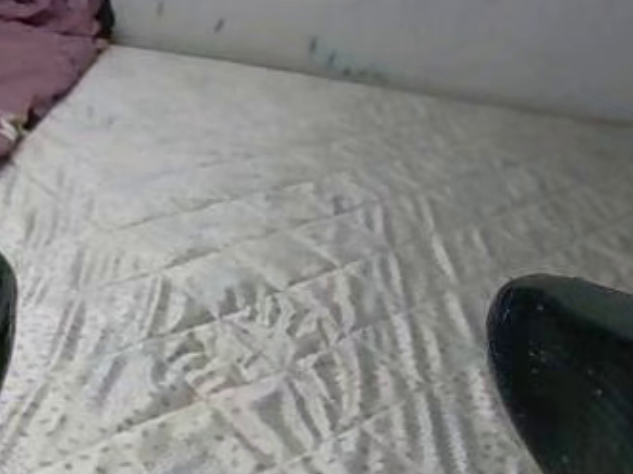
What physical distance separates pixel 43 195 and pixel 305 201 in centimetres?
33.9

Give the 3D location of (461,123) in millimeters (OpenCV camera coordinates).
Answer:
(255, -203, 1430)

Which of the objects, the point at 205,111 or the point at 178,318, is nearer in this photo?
the point at 178,318

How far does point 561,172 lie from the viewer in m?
1.30

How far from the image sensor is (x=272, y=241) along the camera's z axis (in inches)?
36.45

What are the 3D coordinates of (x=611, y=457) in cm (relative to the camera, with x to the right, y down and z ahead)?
(2.9, 2.2, 8.2)

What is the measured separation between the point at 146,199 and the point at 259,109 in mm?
400

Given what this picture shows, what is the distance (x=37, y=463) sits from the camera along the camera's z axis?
1.860 feet

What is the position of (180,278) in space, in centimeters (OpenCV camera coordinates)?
(-14.6, 4.4, 82.0)

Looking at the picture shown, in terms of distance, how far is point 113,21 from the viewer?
145.7 centimetres

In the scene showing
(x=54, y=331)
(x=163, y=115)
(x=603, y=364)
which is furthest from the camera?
(x=163, y=115)

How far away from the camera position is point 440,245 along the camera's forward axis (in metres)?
1.00

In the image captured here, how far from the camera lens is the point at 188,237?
898 millimetres

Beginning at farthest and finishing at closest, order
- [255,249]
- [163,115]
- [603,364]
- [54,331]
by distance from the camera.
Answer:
[163,115], [255,249], [54,331], [603,364]

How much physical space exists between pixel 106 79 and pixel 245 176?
39.7 centimetres

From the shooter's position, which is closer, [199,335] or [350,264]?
[199,335]

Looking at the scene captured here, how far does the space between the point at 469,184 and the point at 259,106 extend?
0.37m

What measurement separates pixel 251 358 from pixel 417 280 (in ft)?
0.86

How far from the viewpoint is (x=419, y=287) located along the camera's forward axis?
900mm

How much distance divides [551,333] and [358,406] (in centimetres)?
62.5

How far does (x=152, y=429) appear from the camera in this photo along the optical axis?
0.62 meters

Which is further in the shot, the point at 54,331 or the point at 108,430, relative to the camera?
the point at 54,331

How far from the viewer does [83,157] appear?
1.02 m
